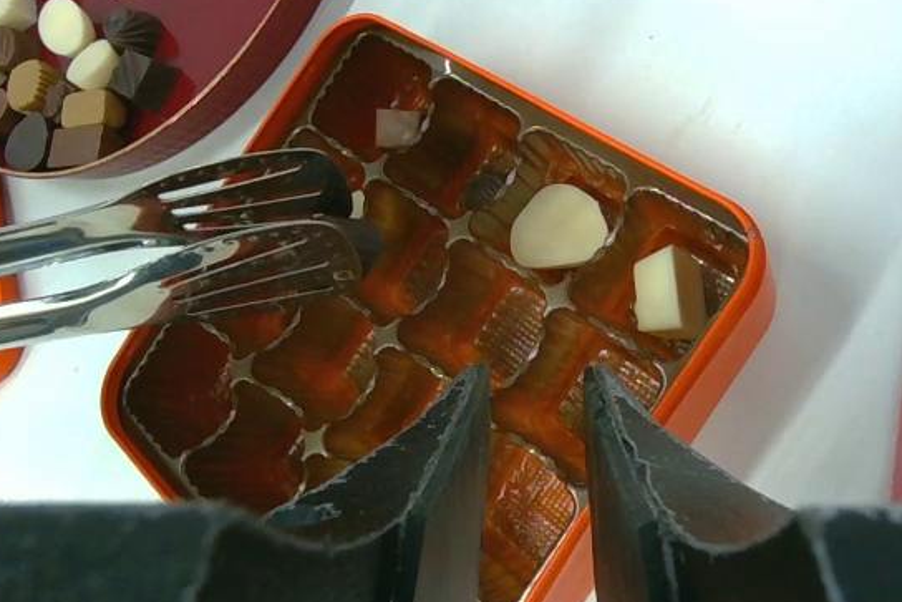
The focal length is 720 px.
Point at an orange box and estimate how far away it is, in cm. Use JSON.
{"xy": [357, 354], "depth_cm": 27.6}
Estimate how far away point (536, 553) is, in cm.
24.2
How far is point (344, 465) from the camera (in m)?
0.260
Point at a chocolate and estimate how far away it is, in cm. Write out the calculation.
Pixel: (133, 29)
Endpoints: (103, 25), (161, 37)
Size in pixels = √((161 - 103)² + (37 - 25)²) = 59 px
True size ≈ 3.1 cm
Depth = focal length · true size / size in pixels = 720 · 3.1 / 59 = 37.8 cm
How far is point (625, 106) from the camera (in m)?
0.278
